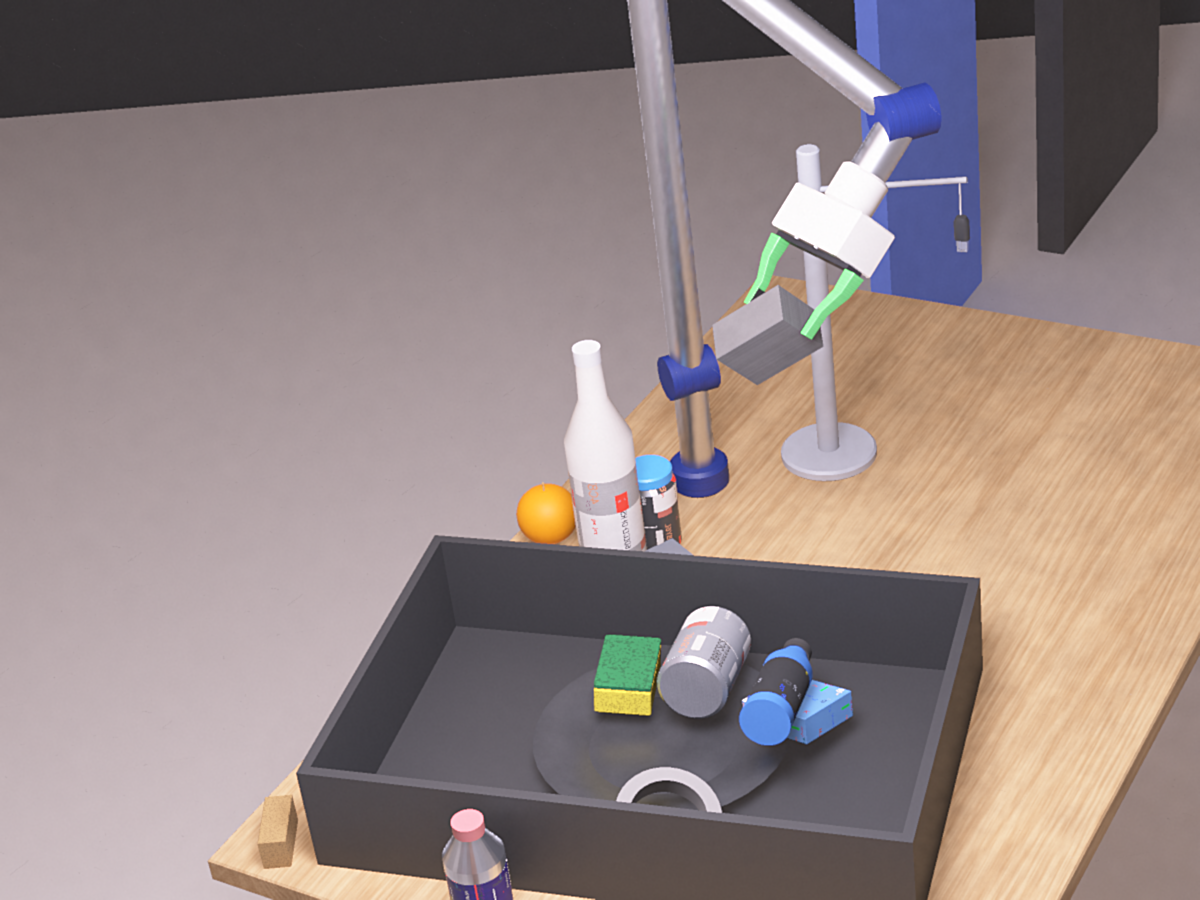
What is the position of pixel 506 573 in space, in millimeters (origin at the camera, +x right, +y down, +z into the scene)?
(-102, 135, 2550)

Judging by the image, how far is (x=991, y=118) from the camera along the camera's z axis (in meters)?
5.084

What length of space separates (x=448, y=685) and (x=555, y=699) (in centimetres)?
13.9

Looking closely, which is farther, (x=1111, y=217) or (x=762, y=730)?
(x=1111, y=217)

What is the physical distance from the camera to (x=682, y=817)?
213.4 centimetres

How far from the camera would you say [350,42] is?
553.7 cm

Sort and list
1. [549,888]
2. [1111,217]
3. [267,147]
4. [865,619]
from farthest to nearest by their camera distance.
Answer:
[267,147]
[1111,217]
[865,619]
[549,888]

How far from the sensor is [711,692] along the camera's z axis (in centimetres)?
236.0

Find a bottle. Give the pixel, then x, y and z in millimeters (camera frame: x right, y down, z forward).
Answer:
(475, 861), at (-115, 379, 2142)

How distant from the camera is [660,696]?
8.078ft

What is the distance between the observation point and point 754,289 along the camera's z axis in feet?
7.918

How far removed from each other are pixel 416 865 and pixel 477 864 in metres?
0.147

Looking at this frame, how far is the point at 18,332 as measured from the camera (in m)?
4.757

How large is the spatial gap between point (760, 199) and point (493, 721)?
259.1 cm

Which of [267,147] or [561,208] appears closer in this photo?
[561,208]

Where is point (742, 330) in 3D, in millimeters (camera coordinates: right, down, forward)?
(144, -121, 2357)

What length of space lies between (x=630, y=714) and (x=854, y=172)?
609 millimetres

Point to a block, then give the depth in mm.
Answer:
[765,336], 2343 mm

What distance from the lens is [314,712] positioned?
360.0 centimetres
